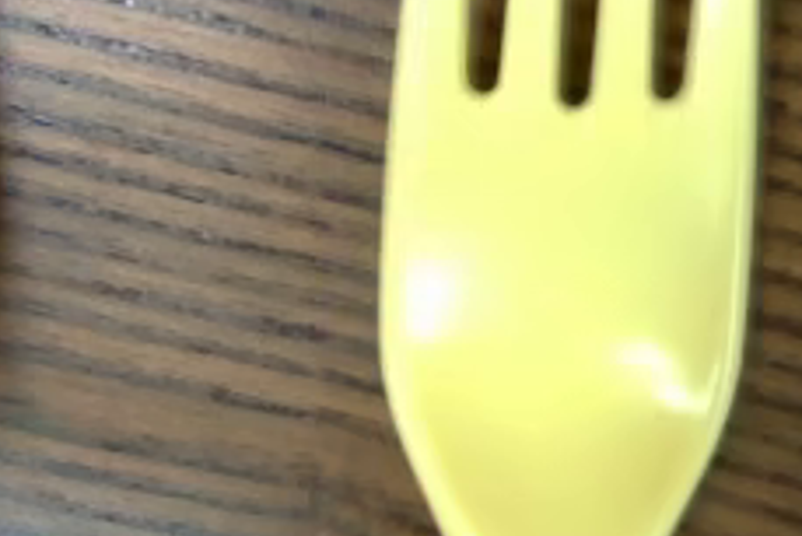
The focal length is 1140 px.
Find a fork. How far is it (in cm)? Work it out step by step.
Pixel: (565, 208)
Opposite edges: (396, 421), (714, 439)
Span in pixels = √((714 − 396)² + (439 − 421)²) = 319 px
Real span ≈ 2.2 cm
Depth = focal length × real span ÷ span in pixels = 1140 × 2.2 ÷ 319 = 7.9 cm
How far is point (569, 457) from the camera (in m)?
0.08
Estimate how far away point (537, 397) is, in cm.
7.9
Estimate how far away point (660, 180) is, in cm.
7.6
